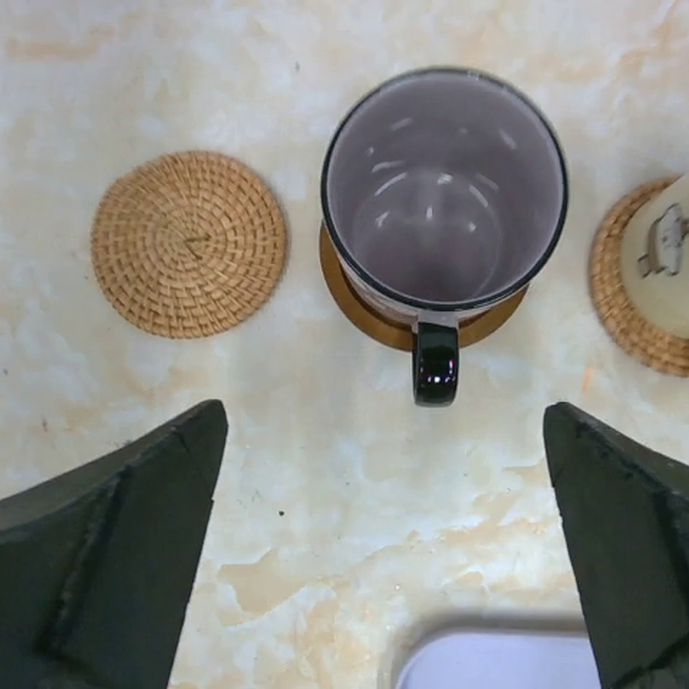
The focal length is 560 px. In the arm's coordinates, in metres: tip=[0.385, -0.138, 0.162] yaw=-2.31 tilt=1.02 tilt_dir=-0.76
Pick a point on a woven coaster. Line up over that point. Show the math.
Woven coaster: pixel (188, 236)
Going straight down, the gripper lands at: (382, 424)
Gap right in the picture ≈ -0.098 m
Gap up in the picture ≈ 0.094 m
Picture right, in the arm's axes = (cos(yaw), sin(yaw)) = (cos(-2.31), sin(-2.31)) = (-0.674, -0.739)
Picture up, in the arm's axes = (-sin(yaw), cos(yaw)) = (0.739, -0.674)
Move = gap right * picture right + gap up * picture up = -0.098 * (-0.674, -0.739) + 0.094 * (0.739, -0.674) = (0.136, 0.009) m
New position = tip + move = (0.385, -0.138) + (0.136, 0.009) = (0.521, -0.129) m
Length of the move = sqrt(0.136^2 + 0.009^2) = 0.136 m
Lined up before moving (within 0.02 m)? 0.136 >= 0.02, so no
